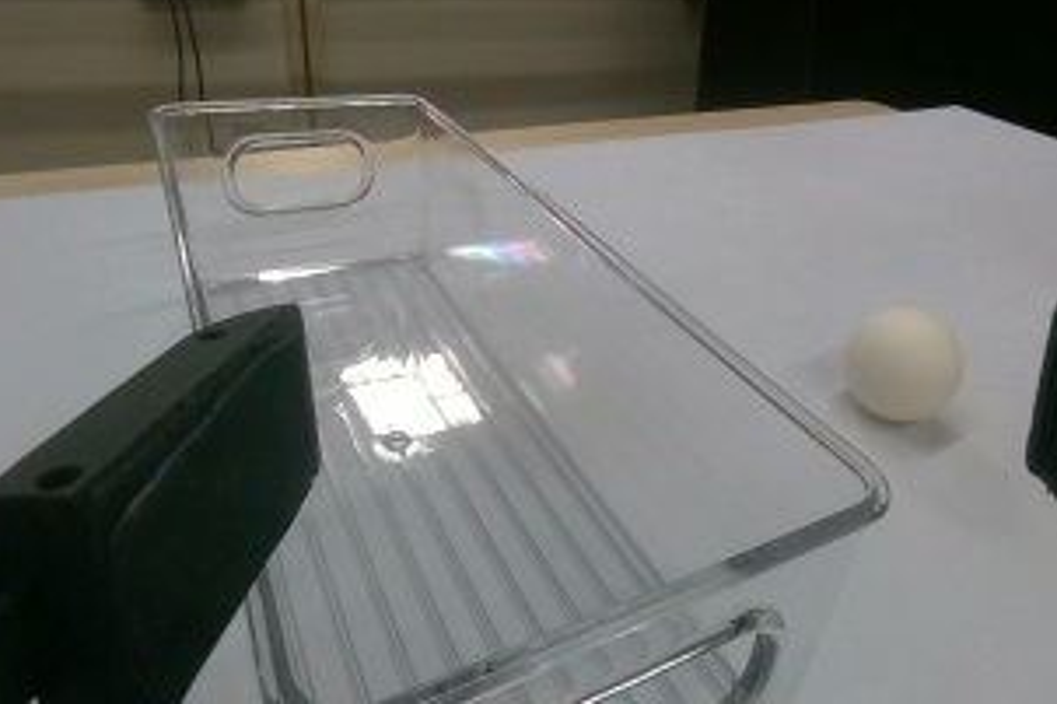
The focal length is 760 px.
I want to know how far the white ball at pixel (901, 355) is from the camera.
9.9 in

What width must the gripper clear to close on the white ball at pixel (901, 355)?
1.5 in

